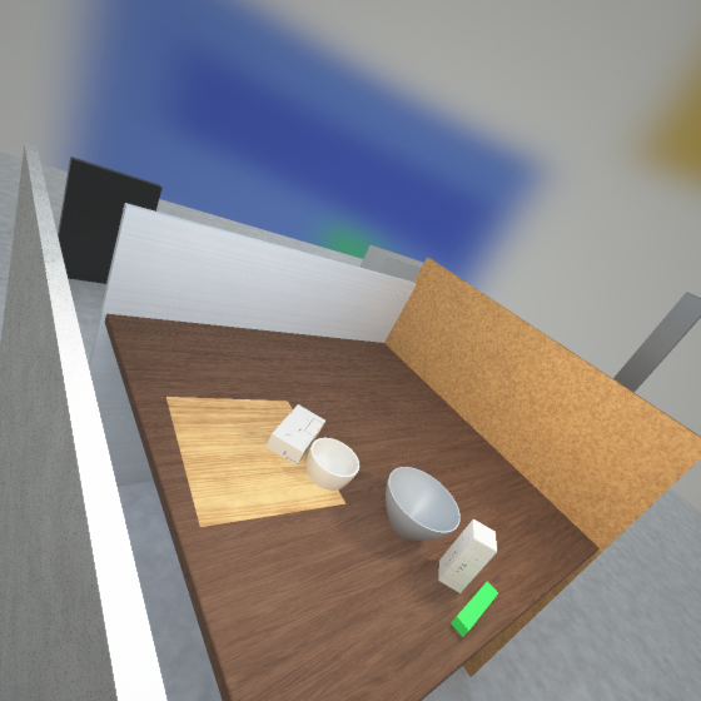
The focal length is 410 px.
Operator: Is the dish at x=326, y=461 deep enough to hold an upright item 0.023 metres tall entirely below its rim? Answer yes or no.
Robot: yes
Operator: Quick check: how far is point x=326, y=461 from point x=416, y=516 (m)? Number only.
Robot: 0.240
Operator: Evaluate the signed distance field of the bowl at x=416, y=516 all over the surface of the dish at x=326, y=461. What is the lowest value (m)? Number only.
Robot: 0.069
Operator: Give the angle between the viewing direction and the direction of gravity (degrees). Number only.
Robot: 67
